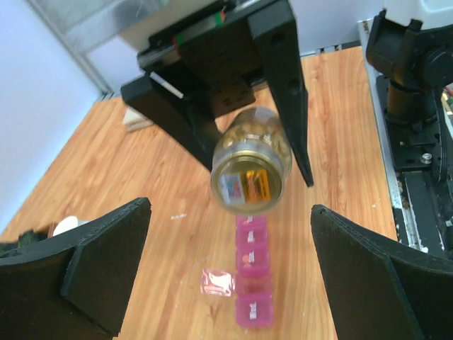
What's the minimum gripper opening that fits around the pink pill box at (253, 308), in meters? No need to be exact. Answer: 0.04
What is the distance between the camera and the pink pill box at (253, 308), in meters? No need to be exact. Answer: 0.29
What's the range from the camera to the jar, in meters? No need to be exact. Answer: 0.14
